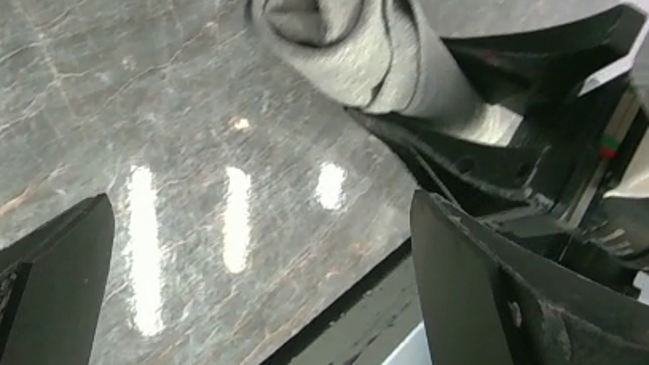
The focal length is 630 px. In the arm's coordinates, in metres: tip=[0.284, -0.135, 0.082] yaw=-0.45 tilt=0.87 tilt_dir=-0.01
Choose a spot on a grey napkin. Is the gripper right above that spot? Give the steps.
Grey napkin: at (334, 7)
Where the gripper would land: (80, 102)
Gap right in the image ~ 0.087 m
Gap up in the image ~ 0.015 m
Image right, in the arm's axes = (cos(yaw), sin(yaw)) = (cos(-0.45), sin(-0.45)) = (0.900, -0.435)
Image up, in the arm's axes = (-sin(yaw), cos(yaw)) = (0.435, 0.900)
Move = gap right * image right + gap up * image up = 0.087 * (0.900, -0.435) + 0.015 * (0.435, 0.900) = (0.085, -0.024) m
New position = tip + move = (0.284, -0.135) + (0.085, -0.024) = (0.369, -0.159) m
Distance to move = sqrt(0.085**2 + (-0.024)**2) = 0.088 m
Lined up (within 0.02 m)? 0.088 >= 0.02, so no
